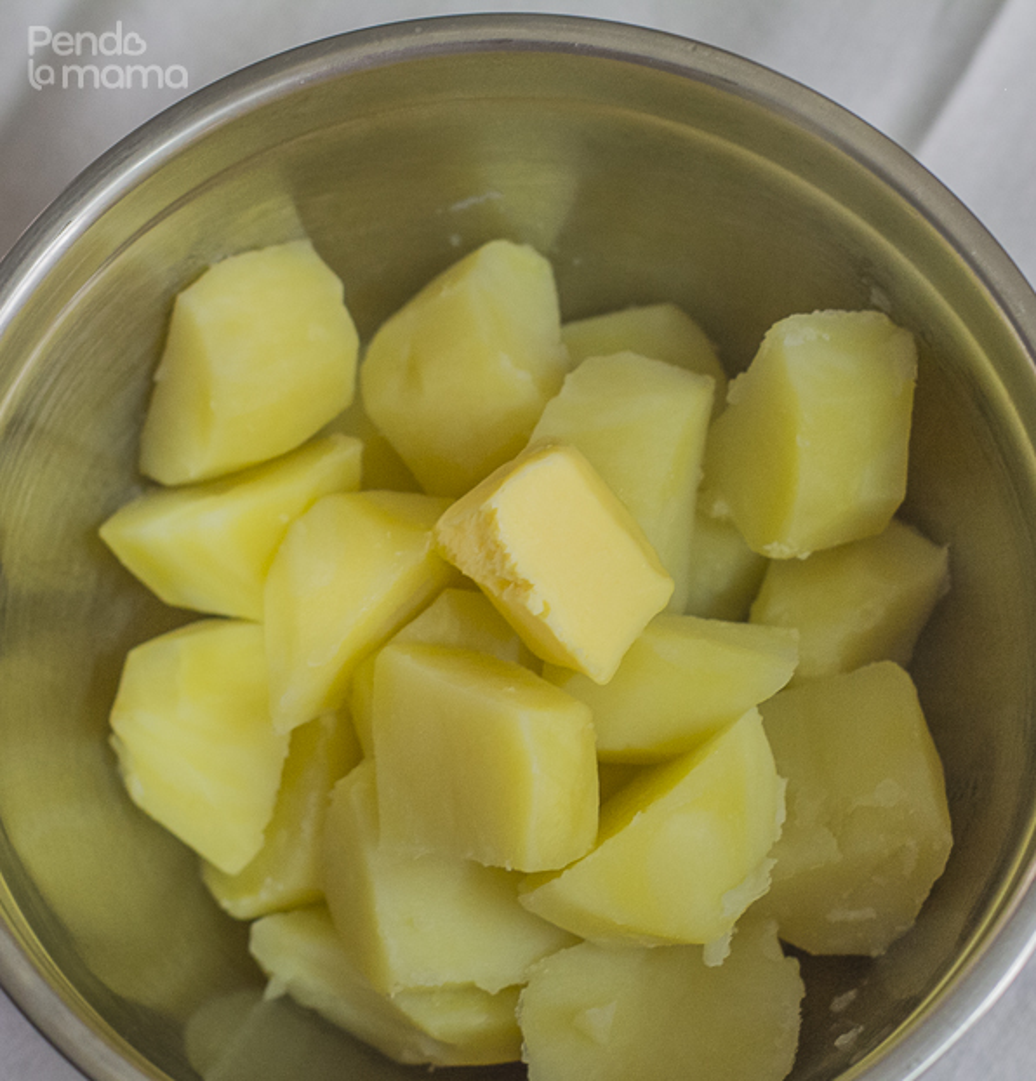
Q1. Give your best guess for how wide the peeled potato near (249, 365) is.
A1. 3.5 centimetres

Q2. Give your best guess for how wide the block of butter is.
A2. 2.7 centimetres

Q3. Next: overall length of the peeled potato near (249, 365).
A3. 5.0 centimetres

